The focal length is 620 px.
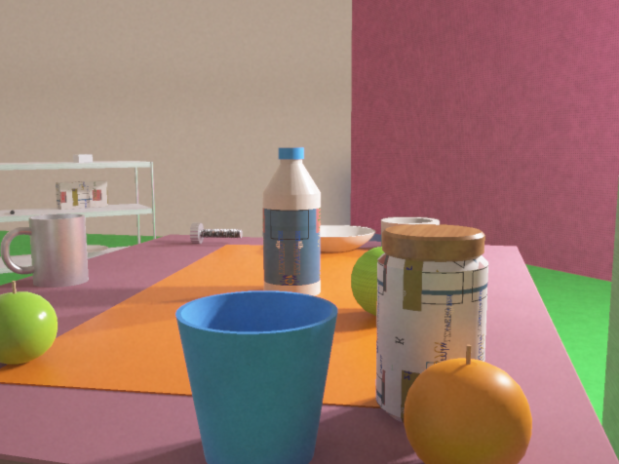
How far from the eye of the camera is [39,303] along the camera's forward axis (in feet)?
1.618

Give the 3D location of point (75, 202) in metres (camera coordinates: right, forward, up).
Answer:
(-0.773, 2.026, 0.098)

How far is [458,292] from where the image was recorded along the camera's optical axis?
0.366 meters

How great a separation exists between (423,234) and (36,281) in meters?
0.584

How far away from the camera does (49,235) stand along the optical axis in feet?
2.510

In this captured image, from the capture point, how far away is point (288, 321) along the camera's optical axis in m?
0.382

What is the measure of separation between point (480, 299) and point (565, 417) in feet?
0.341

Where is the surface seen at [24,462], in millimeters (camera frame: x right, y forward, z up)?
(-162, 347, -131)

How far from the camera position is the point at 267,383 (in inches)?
12.15

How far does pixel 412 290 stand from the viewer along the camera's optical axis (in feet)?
1.210

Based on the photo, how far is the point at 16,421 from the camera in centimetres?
39.5

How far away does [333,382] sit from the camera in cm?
45.7

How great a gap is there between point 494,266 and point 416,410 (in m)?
0.623

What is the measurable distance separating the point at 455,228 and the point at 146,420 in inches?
9.30
